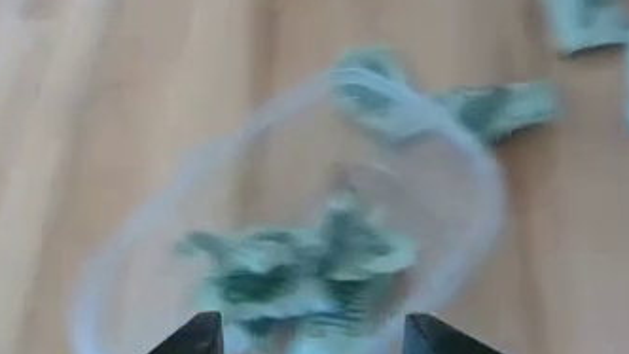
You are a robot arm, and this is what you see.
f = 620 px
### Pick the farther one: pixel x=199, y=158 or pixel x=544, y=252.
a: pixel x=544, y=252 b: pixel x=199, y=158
b

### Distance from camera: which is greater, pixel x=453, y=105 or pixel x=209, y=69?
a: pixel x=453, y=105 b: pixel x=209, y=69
b

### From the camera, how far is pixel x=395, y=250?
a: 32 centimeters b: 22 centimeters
b

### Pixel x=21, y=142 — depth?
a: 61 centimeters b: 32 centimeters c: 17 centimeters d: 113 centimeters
b

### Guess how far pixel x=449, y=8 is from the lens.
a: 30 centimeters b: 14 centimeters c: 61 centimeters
a

